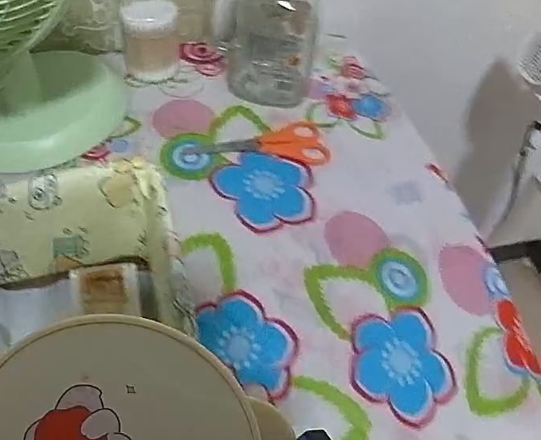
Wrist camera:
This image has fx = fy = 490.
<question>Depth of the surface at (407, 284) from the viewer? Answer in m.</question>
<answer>Looks like 0.361 meters.</answer>
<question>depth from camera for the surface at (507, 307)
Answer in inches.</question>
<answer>Its depth is about 14.4 inches.</answer>
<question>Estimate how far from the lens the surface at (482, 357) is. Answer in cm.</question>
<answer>33.3 centimeters.</answer>
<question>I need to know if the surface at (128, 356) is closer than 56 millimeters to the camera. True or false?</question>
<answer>false</answer>
